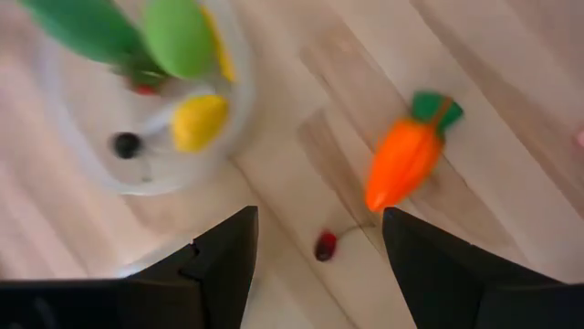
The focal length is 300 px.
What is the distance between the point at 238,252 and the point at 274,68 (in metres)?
0.220

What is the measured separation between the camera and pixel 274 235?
0.916 ft

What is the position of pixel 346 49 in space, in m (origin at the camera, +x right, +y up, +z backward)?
(0.044, 0.101, -0.253)

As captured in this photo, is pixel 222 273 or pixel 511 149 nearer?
pixel 222 273

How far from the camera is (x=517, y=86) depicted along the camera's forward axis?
0.222m

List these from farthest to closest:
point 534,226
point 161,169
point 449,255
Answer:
point 161,169 → point 534,226 → point 449,255

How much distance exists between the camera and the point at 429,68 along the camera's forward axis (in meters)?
0.237

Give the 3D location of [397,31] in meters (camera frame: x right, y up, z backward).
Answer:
(0.085, 0.111, -0.241)

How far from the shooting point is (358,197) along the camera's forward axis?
0.846 feet

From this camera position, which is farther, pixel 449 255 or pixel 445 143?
pixel 445 143

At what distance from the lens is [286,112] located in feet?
0.884

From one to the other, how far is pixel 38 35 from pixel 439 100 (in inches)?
16.95

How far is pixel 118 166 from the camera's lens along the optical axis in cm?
32.0

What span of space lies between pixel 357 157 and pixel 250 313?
184 mm

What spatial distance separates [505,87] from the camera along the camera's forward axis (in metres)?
0.224

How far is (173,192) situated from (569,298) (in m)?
0.309

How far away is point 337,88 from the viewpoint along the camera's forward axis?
0.842 ft

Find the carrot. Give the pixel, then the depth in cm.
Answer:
(404, 157), 21.5 cm
